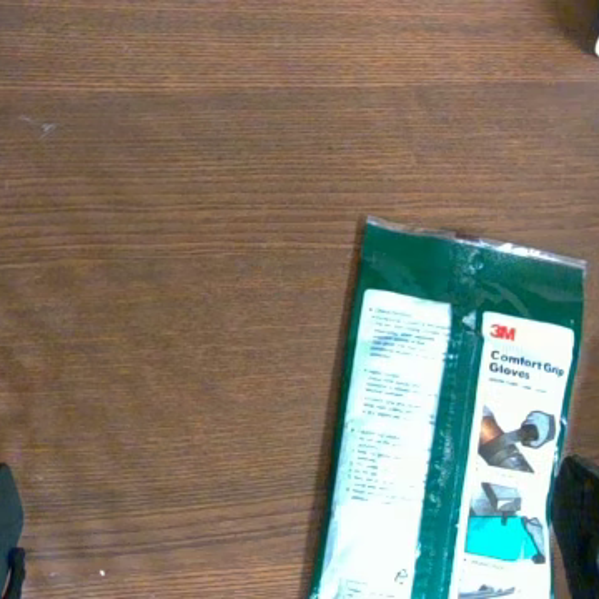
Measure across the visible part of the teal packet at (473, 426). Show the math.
True span: about 13.0 cm
Edge pixels: (342, 408), (562, 439)
Span in pixels = sqrt((562 - 342)^2 + (439 - 408)^2) = 222 px
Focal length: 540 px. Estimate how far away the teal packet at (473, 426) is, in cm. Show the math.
Depth = focal length * true span / span in pixels = 540 * 13.0 / 222 = 31.6 cm
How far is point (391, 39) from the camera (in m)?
0.351
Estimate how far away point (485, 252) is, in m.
0.330
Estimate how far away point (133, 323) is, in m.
0.312
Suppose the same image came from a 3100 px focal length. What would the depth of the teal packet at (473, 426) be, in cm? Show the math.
Depth = focal length * true span / span in pixels = 3100 * 13.0 / 222 = 181.5 cm
